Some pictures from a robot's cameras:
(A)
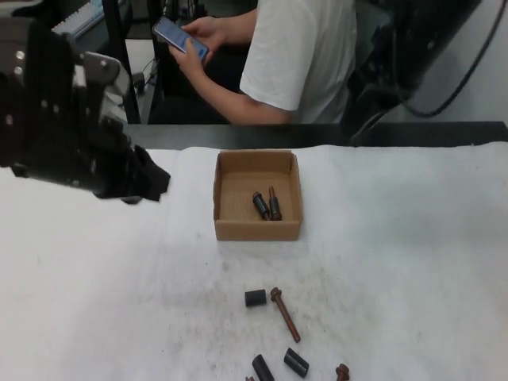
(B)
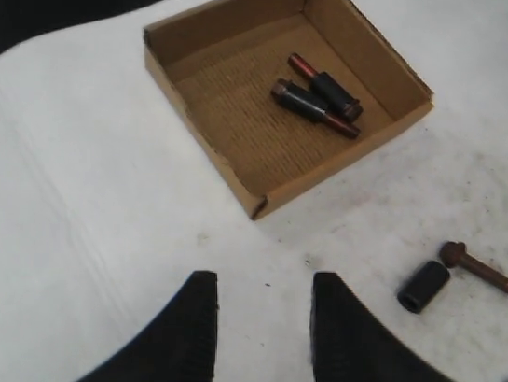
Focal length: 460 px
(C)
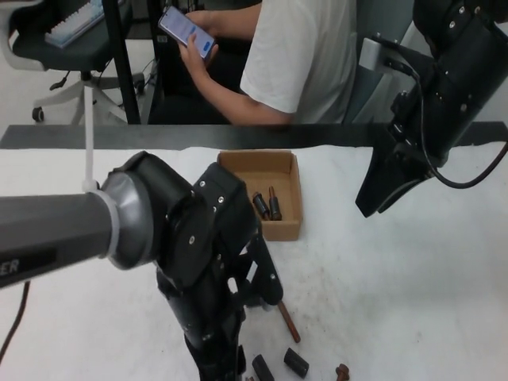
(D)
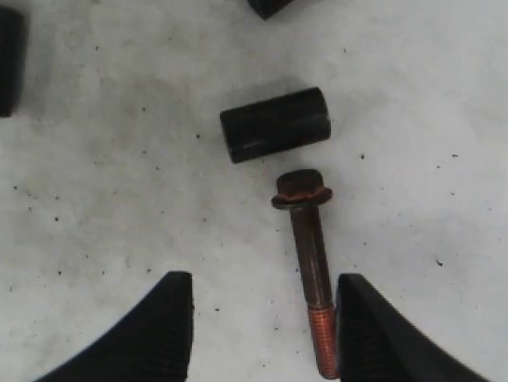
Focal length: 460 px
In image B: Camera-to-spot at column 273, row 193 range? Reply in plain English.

The spot at column 273, row 193 sits 277 millimetres from the camera.

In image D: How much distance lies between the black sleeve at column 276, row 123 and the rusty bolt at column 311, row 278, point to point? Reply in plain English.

The vector from the black sleeve at column 276, row 123 to the rusty bolt at column 311, row 278 has a length of 53 millimetres.

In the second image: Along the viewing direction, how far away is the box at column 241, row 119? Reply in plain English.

Along the camera's viewing axis, the box at column 241, row 119 is 342 millimetres out.

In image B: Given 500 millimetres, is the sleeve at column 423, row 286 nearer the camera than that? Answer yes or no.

yes

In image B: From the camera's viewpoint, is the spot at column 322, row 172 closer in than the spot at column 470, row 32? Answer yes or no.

yes

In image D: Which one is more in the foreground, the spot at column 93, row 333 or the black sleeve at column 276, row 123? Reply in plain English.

The nearer to the camera, of the spot at column 93, row 333 and the black sleeve at column 276, row 123, is the black sleeve at column 276, row 123.

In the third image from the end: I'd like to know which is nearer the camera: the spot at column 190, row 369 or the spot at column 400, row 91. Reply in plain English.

Weighing the spot at column 190, row 369 against the spot at column 400, row 91 for camera distance, the nearer is the spot at column 190, row 369.

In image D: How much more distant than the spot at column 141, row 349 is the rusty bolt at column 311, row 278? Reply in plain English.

The range offset of the rusty bolt at column 311, row 278 beyond the spot at column 141, row 349 is 75 millimetres.

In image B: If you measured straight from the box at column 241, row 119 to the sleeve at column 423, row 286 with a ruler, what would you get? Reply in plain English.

The distance of the box at column 241, row 119 from the sleeve at column 423, row 286 is about 170 millimetres.

